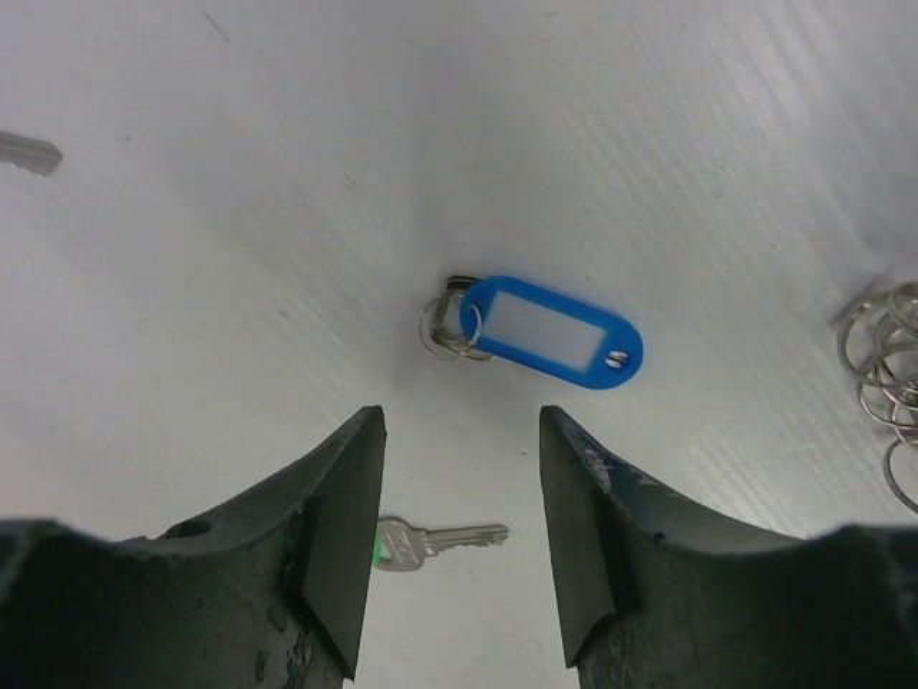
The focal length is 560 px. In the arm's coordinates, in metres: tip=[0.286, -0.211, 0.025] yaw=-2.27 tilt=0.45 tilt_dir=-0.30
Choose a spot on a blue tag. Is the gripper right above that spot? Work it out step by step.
Blue tag: at (527, 323)
Spot straight below the gripper: (466, 393)
Error right in the picture ≈ 0.017 m
Error up in the picture ≈ 0.023 m
Picture right, in the arm's axes = (cos(yaw), sin(yaw)) = (cos(-2.27), sin(-2.27)) = (-0.644, -0.765)
Picture up, in the arm's axes = (-sin(yaw), cos(yaw)) = (0.765, -0.644)
Move = error right × picture right + error up × picture up = 0.017 × (-0.644, -0.765) + 0.023 × (0.765, -0.644) = (0.007, -0.028) m
Goal = tip + move = (0.286, -0.211) + (0.007, -0.028) = (0.293, -0.239) m
Distance to move = √(0.007² + (-0.028)²) = 0.029 m
Lined up (within 0.02 m)? 0.029 ≥ 0.02, so no
